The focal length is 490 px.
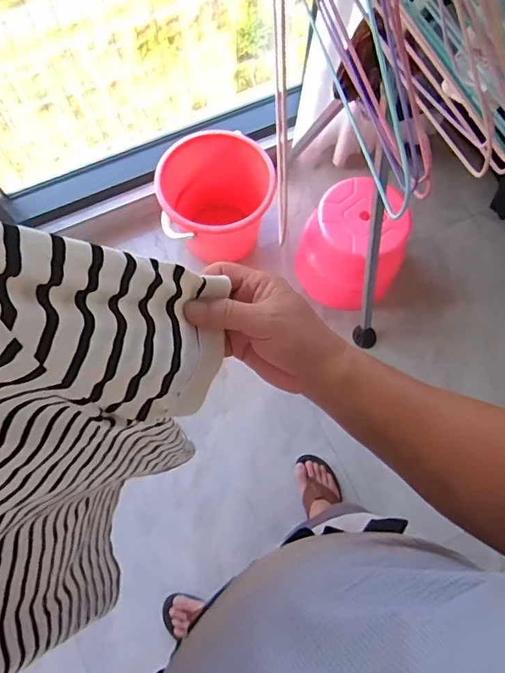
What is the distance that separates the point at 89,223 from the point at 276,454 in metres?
0.91

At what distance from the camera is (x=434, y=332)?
1488 millimetres

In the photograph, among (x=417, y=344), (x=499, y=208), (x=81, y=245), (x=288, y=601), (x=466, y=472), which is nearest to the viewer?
(x=81, y=245)

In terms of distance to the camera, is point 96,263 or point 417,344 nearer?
point 96,263

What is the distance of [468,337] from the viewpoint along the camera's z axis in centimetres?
146.3

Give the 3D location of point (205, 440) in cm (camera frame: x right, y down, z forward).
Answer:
(-14.0, 30.3, 145.2)

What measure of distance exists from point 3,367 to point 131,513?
1199 millimetres

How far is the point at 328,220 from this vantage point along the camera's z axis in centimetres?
129.2

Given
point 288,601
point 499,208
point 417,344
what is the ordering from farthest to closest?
point 499,208
point 417,344
point 288,601

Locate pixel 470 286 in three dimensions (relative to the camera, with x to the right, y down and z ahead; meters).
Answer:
(0.693, -0.165, 1.544)

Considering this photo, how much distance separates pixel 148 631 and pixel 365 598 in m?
1.20

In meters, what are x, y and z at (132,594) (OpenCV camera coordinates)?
(-0.318, 0.678, 1.315)

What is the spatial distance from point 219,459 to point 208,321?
1124 mm

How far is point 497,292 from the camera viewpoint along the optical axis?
1.55m

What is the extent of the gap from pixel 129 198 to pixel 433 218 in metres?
1.01

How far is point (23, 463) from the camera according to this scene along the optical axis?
1.244 ft

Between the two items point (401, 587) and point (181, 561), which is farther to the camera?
point (181, 561)

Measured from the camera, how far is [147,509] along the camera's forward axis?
1.37m

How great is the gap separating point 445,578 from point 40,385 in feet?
0.94

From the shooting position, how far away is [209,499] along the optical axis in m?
1.40

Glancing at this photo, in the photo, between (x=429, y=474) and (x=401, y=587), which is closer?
(x=401, y=587)

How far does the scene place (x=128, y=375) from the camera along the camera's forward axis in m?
0.35

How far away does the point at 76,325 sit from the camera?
0.30 m
